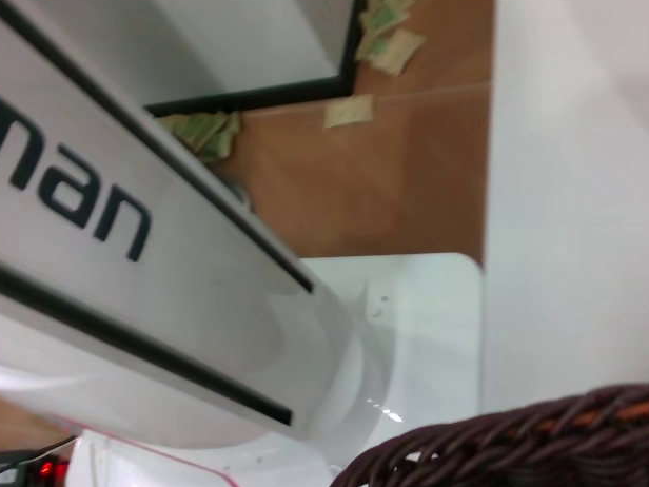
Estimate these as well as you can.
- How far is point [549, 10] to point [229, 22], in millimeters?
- ~1121 millimeters
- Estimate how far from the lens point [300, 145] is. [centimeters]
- ~148.9 centimeters
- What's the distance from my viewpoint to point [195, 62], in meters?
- ~1.517 meters
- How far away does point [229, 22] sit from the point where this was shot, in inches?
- ~53.9 inches
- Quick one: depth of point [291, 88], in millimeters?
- ~1524 millimeters
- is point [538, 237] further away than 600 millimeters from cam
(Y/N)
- N
